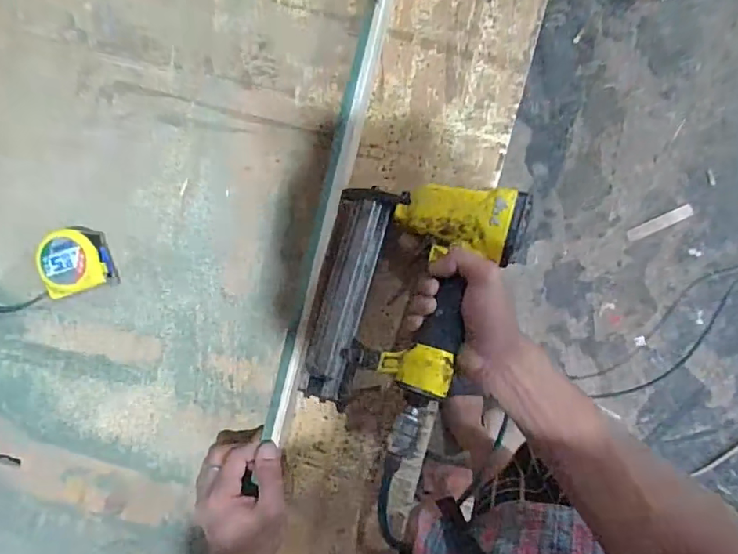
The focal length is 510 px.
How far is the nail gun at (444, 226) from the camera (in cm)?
47.9
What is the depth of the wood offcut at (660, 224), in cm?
127.9
